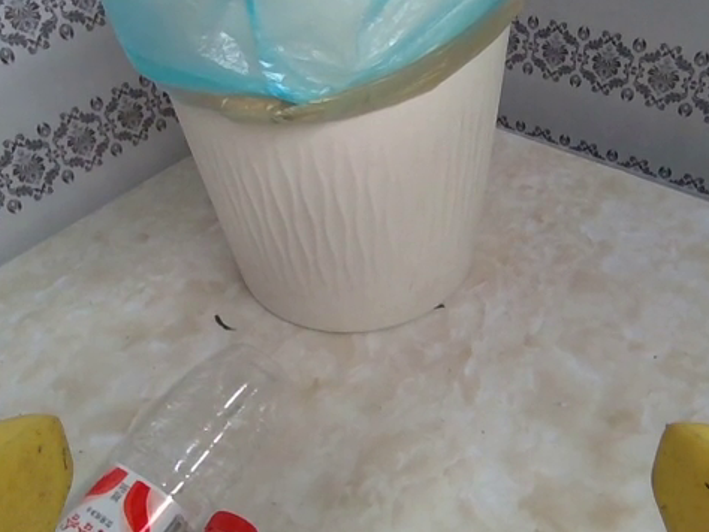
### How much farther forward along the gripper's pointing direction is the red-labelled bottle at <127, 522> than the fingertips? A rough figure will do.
6 inches from the fingertips.

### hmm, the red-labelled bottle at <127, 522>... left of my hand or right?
Left for the red-labelled bottle at <127, 522>.

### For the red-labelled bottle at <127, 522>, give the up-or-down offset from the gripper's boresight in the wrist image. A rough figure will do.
A correction of 8 inches down.

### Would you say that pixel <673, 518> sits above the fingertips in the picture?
No.

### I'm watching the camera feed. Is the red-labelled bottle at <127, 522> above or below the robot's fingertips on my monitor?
In the image, the red-labelled bottle at <127, 522> is below the robot's fingertips.

